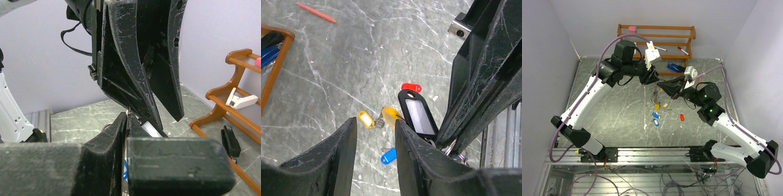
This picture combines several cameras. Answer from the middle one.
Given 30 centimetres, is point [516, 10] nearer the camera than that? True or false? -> true
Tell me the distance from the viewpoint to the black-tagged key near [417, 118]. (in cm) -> about 14.2 centimetres
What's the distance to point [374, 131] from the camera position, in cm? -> about 51.7 centimetres
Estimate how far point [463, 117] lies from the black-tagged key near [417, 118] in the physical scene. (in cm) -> about 3.1 centimetres
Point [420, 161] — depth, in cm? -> about 8.1 centimetres
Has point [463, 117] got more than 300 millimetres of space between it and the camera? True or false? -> false
